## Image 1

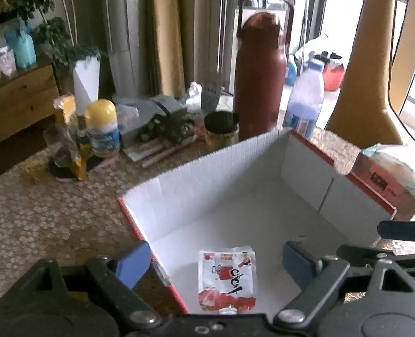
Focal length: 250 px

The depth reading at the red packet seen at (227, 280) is 27 cm.
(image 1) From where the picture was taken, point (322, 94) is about 43 cm away.
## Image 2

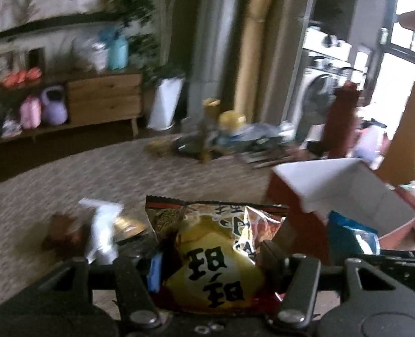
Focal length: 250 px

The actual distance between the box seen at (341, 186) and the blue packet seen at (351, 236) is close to 40 cm.
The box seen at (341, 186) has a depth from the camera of 54 cm.
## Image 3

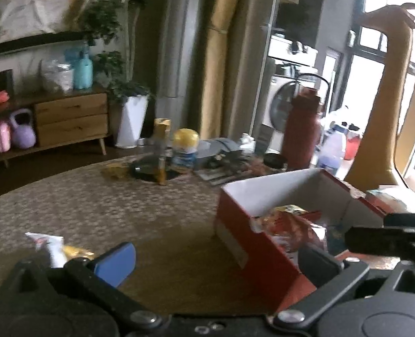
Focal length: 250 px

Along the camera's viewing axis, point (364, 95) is 236 cm out.
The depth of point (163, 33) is 156 cm.
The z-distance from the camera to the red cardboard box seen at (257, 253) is 35 cm.
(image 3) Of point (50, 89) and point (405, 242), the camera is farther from point (50, 89).
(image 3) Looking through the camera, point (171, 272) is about 38 cm away.
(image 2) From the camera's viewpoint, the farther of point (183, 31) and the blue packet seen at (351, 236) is point (183, 31).
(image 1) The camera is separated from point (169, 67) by 151 cm.
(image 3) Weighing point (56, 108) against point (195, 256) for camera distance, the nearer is point (195, 256).
